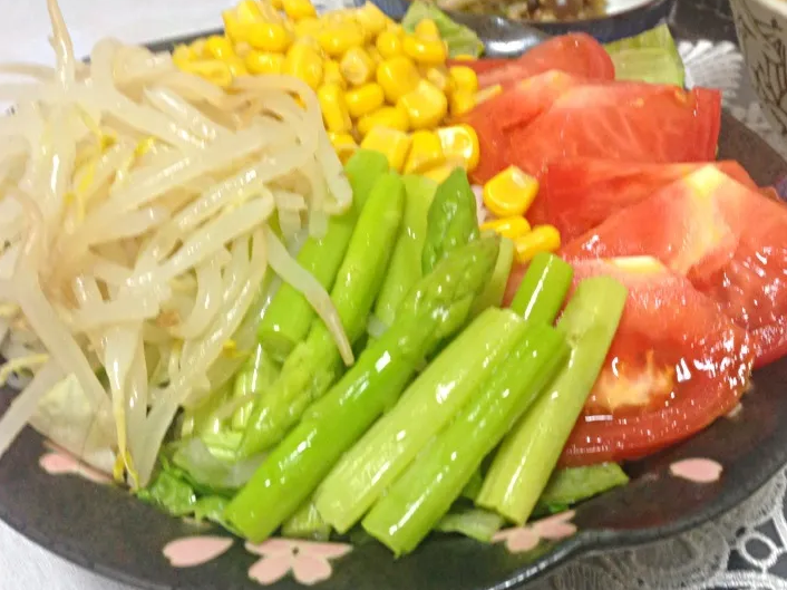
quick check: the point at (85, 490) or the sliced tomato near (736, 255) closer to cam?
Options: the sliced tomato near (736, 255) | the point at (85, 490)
the point at (85, 490)
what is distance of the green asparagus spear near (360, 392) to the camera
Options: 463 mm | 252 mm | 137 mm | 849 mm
252 mm
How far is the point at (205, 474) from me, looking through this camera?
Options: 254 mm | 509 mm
254 mm
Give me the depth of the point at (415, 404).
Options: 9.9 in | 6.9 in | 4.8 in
9.9 in
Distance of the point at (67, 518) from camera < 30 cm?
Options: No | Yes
Yes
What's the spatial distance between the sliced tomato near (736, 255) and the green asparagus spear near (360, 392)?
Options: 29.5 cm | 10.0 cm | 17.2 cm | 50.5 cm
10.0 cm
